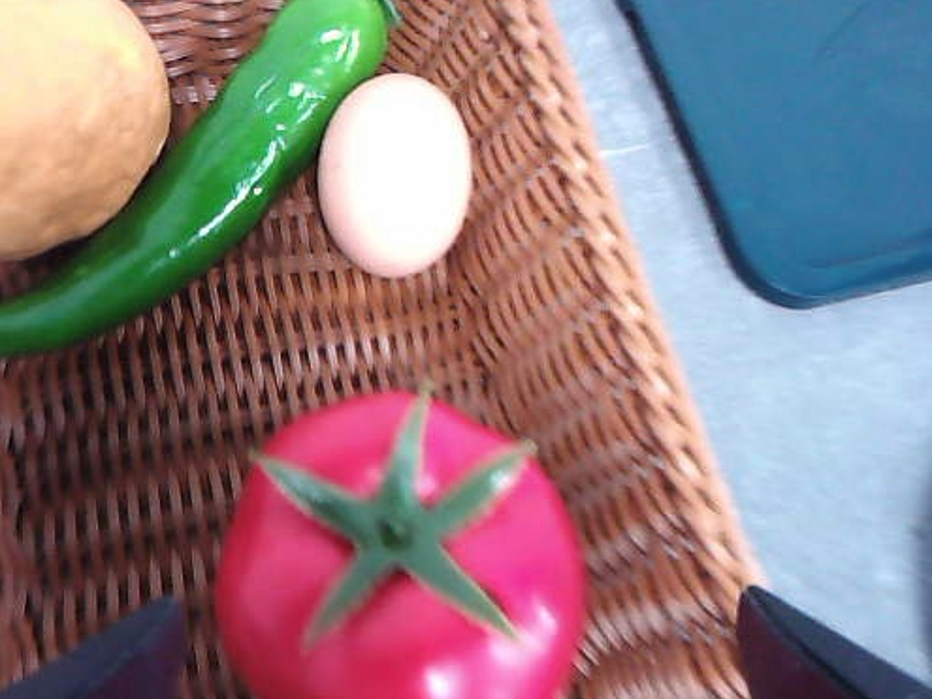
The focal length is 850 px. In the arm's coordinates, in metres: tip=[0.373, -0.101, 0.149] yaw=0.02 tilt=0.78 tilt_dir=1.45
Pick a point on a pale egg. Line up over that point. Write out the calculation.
Pale egg: at (396, 172)
Going straight down, the gripper lands at: (438, 658)
Error right in the image ≈ -0.010 m
Error up in the image ≈ 0.131 m
Image right, in the arm's axes = (cos(yaw), sin(yaw)) = (cos(0.02), sin(0.02)) = (1.000, 0.020)
Image up, in the arm's axes = (-sin(yaw), cos(yaw)) = (-0.020, 1.000)
Move = error right × image right + error up × image up = -0.010 × (1.000, 0.020) + 0.131 × (-0.020, 1.000) = (-0.013, 0.131) m
Target = tip + move = (0.373, -0.101) + (-0.013, 0.131) = (0.360, 0.030) m
Length of the move = √((-0.013)² + 0.131²) = 0.132 m
Lined up before moving (within 0.02 m)? 0.132 ≥ 0.02, so no
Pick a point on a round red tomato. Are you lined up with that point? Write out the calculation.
Round red tomato: at (398, 588)
Going straight down, the gripper lands at: (438, 658)
Error right in the image ≈ -0.009 m
Error up in the image ≈ 0.013 m
Image right, in the arm's axes = (cos(yaw), sin(yaw)) = (cos(0.02), sin(0.02)) = (1.000, 0.020)
Image up, in the arm's axes = (-sin(yaw), cos(yaw)) = (-0.020, 1.000)
Move = error right × image right + error up × image up = -0.009 × (1.000, 0.020) + 0.013 × (-0.020, 1.000) = (-0.009, 0.013) m
Target = tip + move = (0.373, -0.101) + (-0.009, 0.013) = (0.364, -0.088) m
Length of the move = √((-0.009)² + 0.013²) = 0.016 m
Lined up (within 0.02 m)? 0.016 < 0.02, so yes
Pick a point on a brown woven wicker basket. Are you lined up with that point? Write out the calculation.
Brown woven wicker basket: at (601, 360)
Going straight down, the gripper lands at: (438, 658)
Error right in the image ≈ 0.044 m
Error up in the image ≈ 0.077 m
Image right, in the arm's axes = (cos(yaw), sin(yaw)) = (cos(0.02), sin(0.02)) = (1.000, 0.020)
Image up, in the arm's axes = (-sin(yaw), cos(yaw)) = (-0.020, 1.000)
Move = error right × image right + error up × image up = 0.044 × (1.000, 0.020) + 0.077 × (-0.020, 1.000) = (0.042, 0.078) m
Target = tip + move = (0.373, -0.101) + (0.042, 0.078) = (0.415, -0.023) m
Length of the move = √(0.042² + 0.078²) = 0.089 m
Lined up (within 0.02 m)? 0.089 ≥ 0.02, so no
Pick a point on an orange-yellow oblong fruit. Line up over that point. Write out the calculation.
Orange-yellow oblong fruit: at (0, 98)
Going straight down, the gripper lands at: (438, 658)
Error right in the image ≈ -0.098 m
Error up in the image ≈ 0.115 m
Image right, in the arm's axes = (cos(yaw), sin(yaw)) = (cos(0.02), sin(0.02)) = (1.000, 0.020)
Image up, in the arm's axes = (-sin(yaw), cos(yaw)) = (-0.020, 1.000)
Move = error right × image right + error up × image up = -0.098 × (1.000, 0.020) + 0.115 × (-0.020, 1.000) = (-0.100, 0.113) m
Target = tip + move = (0.373, -0.101) + (-0.100, 0.113) = (0.273, 0.012) m
Length of the move = √((-0.100)² + 0.113²) = 0.151 m
Lined up before moving (within 0.02 m)? 0.151 ≥ 0.02, so no
